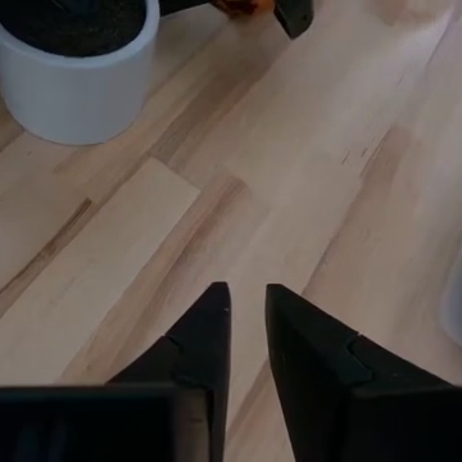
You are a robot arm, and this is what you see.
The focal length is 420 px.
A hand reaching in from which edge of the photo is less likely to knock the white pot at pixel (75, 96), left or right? Right.
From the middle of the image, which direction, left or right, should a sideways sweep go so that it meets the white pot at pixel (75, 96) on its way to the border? Left.
